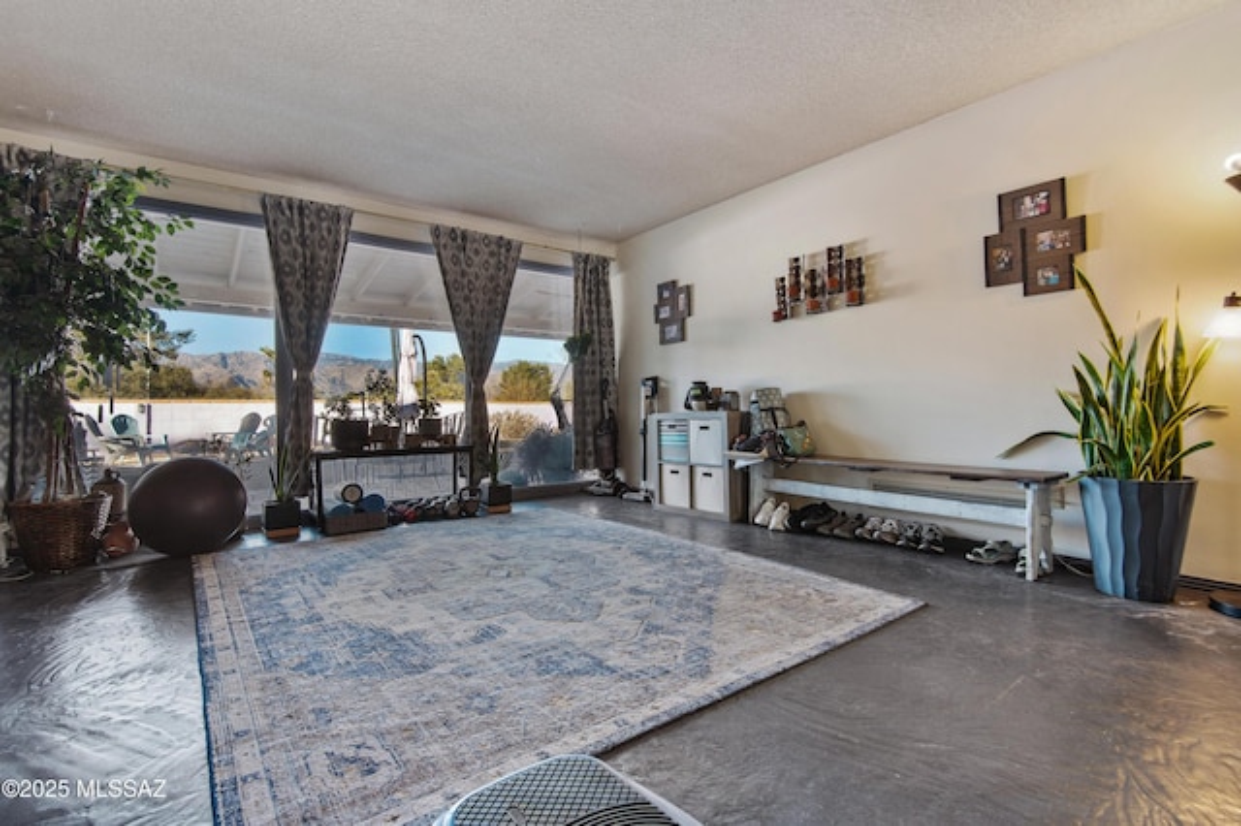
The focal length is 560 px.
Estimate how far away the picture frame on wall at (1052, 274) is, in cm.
334.8
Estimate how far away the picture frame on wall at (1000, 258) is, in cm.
353.1
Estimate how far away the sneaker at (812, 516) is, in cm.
425.4
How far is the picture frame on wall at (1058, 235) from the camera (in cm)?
332.4
